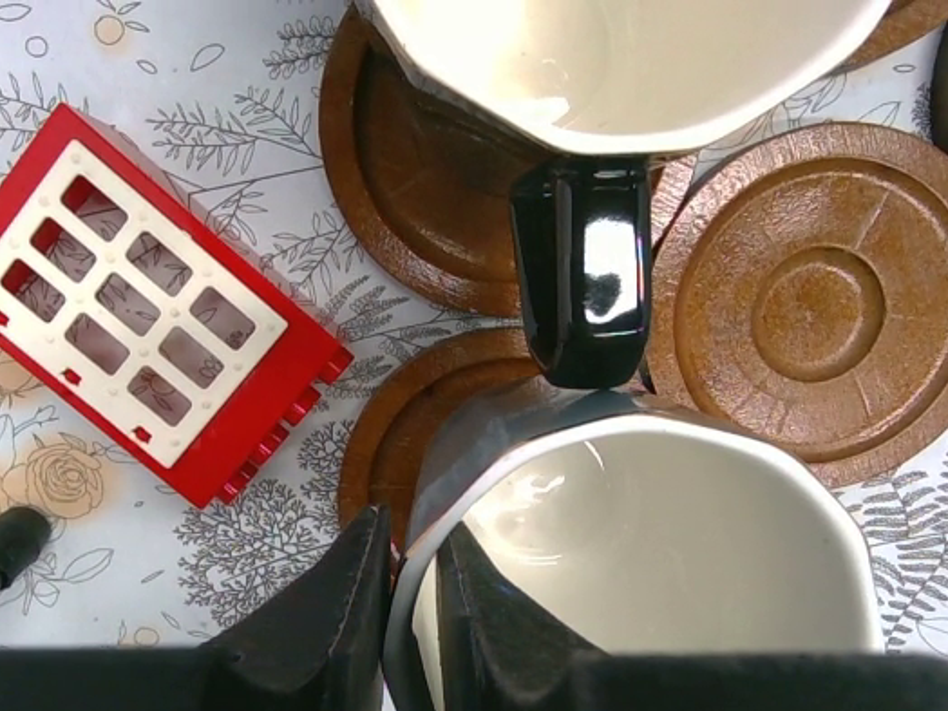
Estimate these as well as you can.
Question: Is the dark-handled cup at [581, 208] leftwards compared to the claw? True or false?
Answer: False.

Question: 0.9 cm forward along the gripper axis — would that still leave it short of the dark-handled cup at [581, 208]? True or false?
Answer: True.

